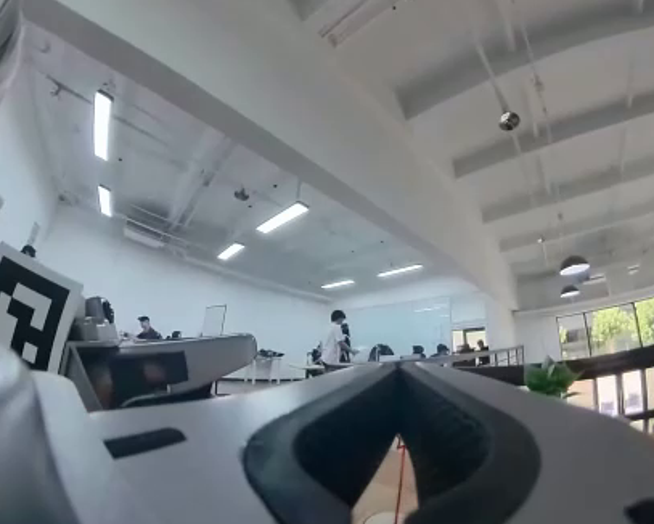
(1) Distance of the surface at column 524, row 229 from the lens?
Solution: Approx. 13.0 feet.
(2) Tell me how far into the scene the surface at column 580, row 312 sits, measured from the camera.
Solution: Approx. 12.5 feet.
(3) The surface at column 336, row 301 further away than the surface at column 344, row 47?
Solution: Yes.
